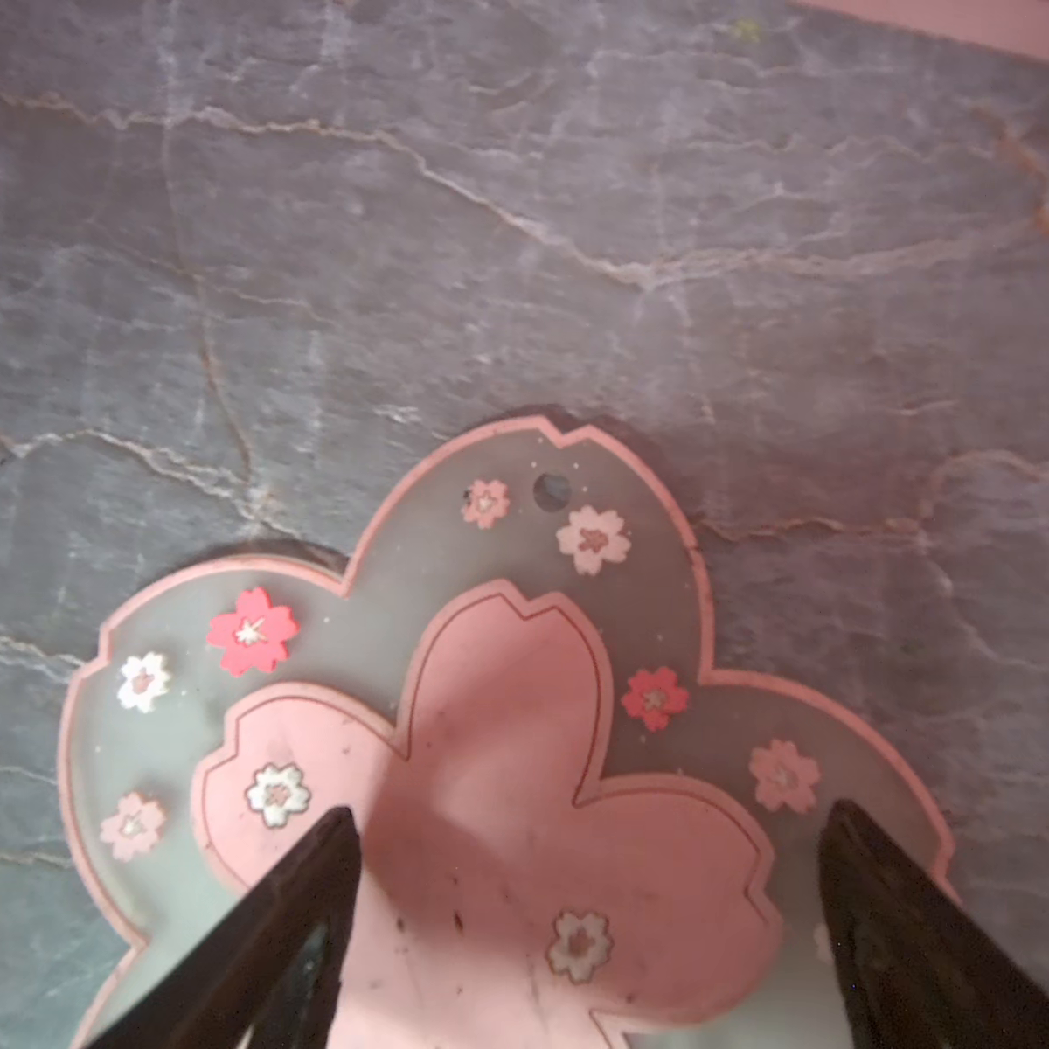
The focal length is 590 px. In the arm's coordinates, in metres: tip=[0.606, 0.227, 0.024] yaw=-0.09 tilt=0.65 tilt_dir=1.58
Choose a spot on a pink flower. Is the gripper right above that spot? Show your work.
Pink flower: pixel (253, 631)
Where the gripper would land: (582, 840)
Offset right in the picture ≈ -0.061 m
Offset up in the picture ≈ 0.032 m
Picture right, in the arm's axes = (cos(yaw), sin(yaw)) = (cos(-0.09), sin(-0.09)) = (0.996, -0.090)
Picture up, in the arm's axes = (-sin(yaw), cos(yaw)) = (0.090, 0.996)
Move = offset right * picture right + offset up * picture up = -0.061 * (0.996, -0.090) + 0.032 * (0.090, 0.996) = (-0.058, 0.037) m
New position = tip + move = (0.606, 0.227) + (-0.058, 0.037) = (0.548, 0.264) m
Length of the move = sqrt((-0.058)^2 + 0.037^2) = 0.069 m
Lined up (within 0.02 m)? 0.069 >= 0.02, so no
